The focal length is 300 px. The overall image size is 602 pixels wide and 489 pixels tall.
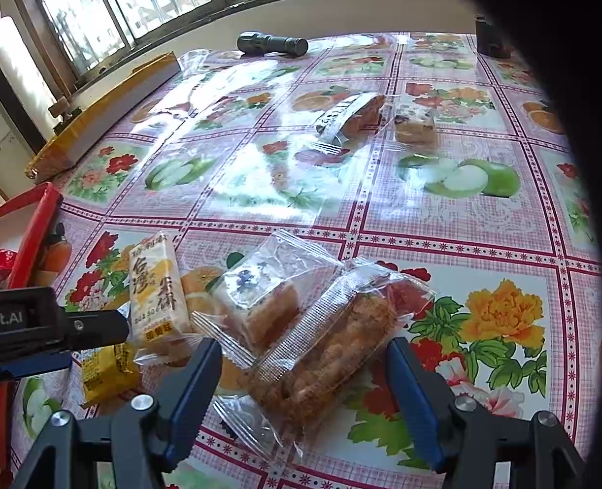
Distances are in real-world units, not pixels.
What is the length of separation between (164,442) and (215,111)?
37.0 centimetres

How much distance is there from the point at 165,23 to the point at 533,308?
5.790 feet

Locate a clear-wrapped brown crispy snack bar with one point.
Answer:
(330, 351)

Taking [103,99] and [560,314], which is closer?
[560,314]

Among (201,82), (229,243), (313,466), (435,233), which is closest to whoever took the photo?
(313,466)

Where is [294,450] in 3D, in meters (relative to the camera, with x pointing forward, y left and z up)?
(0.102, 0.003, -0.083)

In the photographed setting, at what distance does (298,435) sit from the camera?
0.11 m

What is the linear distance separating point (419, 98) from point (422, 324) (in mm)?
231

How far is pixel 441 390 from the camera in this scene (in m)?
0.08

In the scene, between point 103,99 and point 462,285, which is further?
point 103,99

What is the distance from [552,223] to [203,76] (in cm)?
48.2

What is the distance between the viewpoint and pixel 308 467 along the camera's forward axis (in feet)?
0.32

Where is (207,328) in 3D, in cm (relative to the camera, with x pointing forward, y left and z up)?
(14.9, 4.9, -4.3)

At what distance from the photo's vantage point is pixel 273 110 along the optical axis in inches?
11.82

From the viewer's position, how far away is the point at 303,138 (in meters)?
0.25

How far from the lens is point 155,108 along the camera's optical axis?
1.194ft

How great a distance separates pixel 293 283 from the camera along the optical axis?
0.443 ft

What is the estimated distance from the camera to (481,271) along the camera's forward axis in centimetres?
13.1
